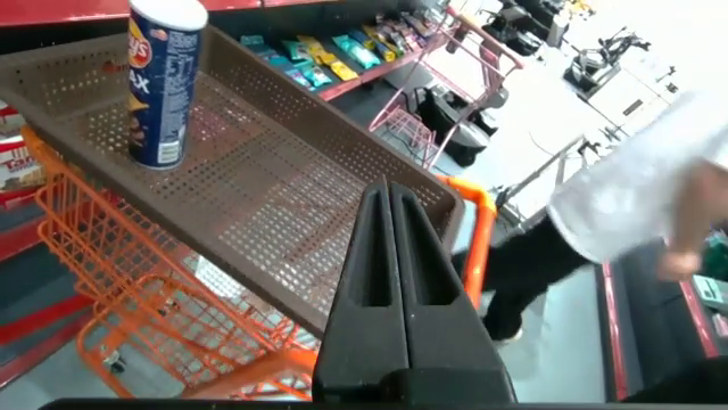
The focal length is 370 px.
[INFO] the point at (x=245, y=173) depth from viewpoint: 50.6 cm
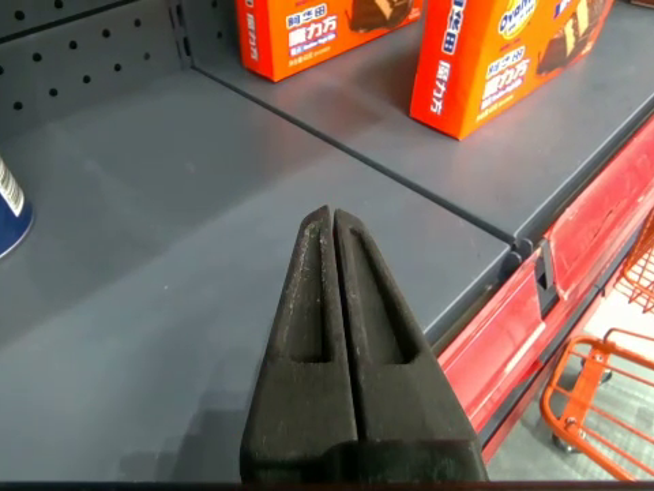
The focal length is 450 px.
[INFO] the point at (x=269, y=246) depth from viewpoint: 22.6 cm
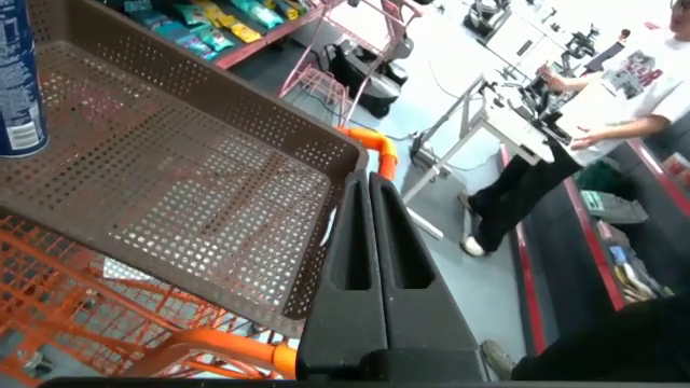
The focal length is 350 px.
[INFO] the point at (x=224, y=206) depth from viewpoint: 48.6 cm
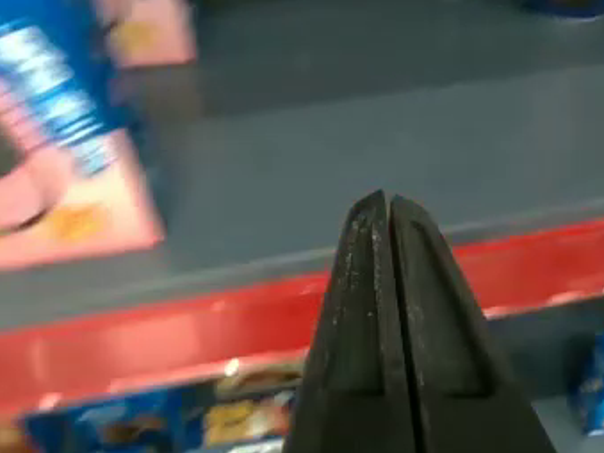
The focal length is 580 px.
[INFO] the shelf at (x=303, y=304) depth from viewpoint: 29.7 cm
